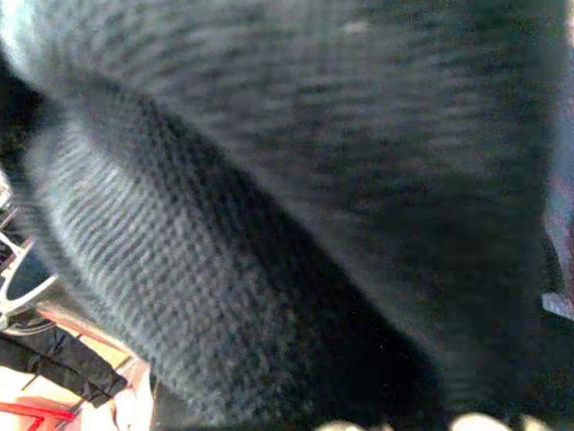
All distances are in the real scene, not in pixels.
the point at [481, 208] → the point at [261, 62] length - 4 centimetres.
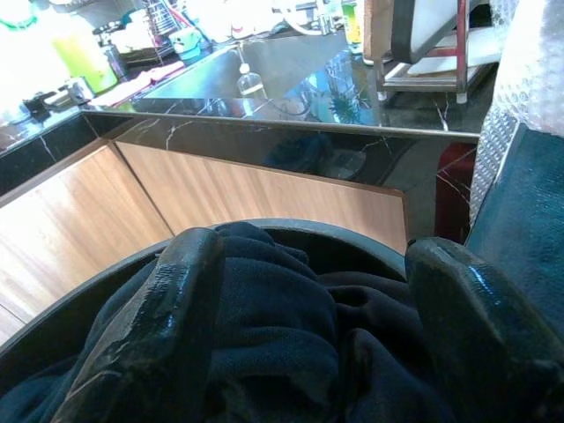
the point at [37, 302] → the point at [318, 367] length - 125 centimetres.
